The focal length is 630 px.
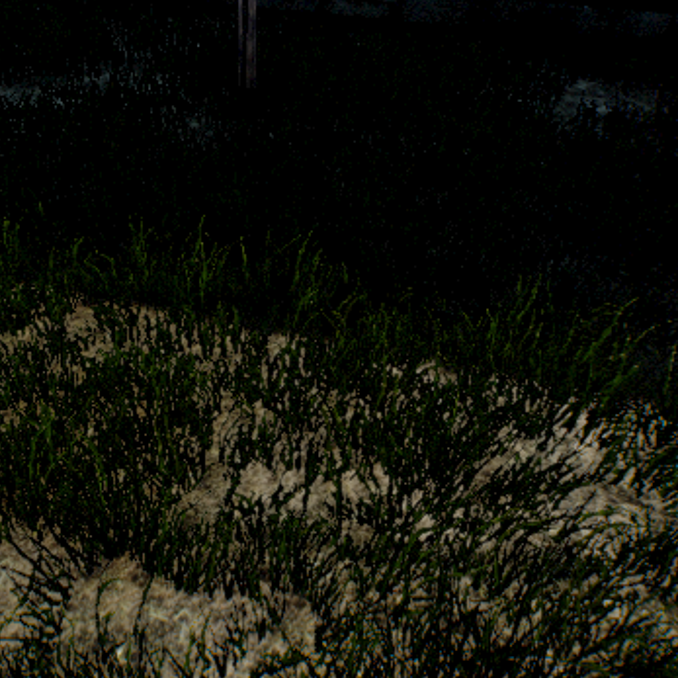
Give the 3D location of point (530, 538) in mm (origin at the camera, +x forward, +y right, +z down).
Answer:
(3859, 1036, 1080)

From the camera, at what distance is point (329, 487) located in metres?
3.92

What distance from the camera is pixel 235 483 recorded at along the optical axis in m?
3.68

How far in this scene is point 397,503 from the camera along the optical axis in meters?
3.67

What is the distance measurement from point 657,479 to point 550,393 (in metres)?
0.75

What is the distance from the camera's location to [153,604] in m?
3.28

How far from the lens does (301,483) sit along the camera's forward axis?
12.8 feet

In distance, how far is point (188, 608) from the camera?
3.30 metres

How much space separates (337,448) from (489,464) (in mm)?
951

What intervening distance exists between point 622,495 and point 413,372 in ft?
4.58

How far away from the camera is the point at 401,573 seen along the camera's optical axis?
3407 mm

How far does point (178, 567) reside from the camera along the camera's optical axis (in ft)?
10.6

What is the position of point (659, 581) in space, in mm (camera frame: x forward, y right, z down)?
(3652, 1607, 1204)

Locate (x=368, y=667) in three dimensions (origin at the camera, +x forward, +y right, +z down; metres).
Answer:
(2.93, 0.09, 1.38)

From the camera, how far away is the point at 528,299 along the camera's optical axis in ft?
16.7

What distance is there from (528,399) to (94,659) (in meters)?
3.13
